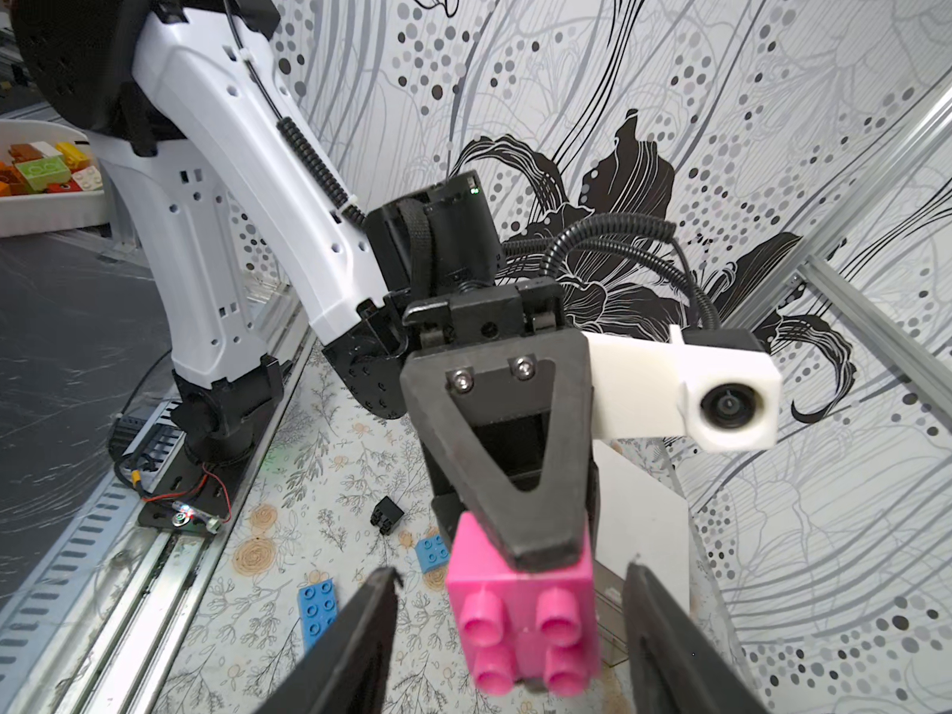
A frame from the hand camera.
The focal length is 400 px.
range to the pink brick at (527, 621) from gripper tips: 1.0 cm
